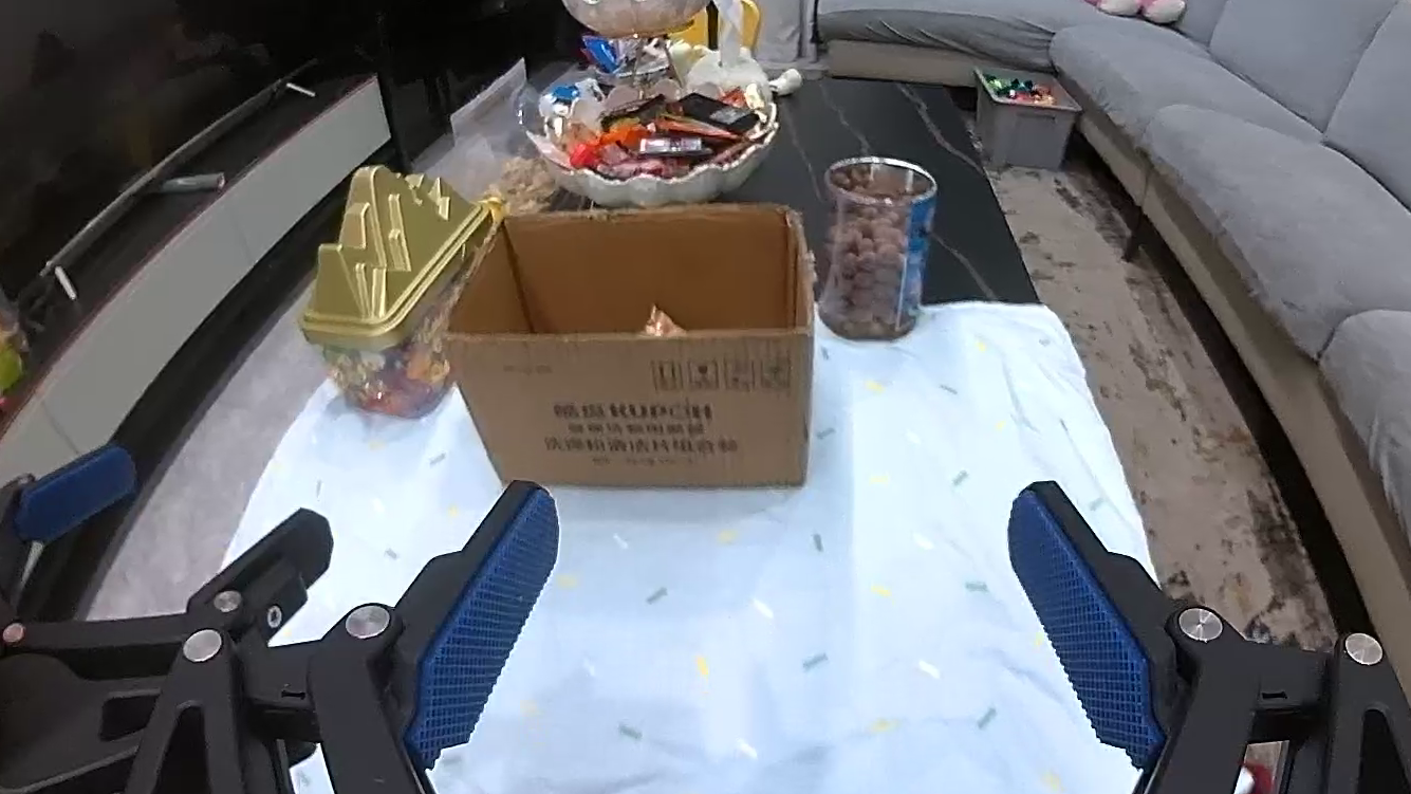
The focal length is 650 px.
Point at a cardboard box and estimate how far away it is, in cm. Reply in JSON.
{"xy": [576, 398], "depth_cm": 39.4}
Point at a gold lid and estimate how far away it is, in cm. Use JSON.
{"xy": [406, 231], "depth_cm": 49.3}
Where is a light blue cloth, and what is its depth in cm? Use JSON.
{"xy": [764, 718], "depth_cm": 32.4}
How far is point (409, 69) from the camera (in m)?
1.689
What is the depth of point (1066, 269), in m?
1.400
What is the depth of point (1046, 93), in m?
1.767
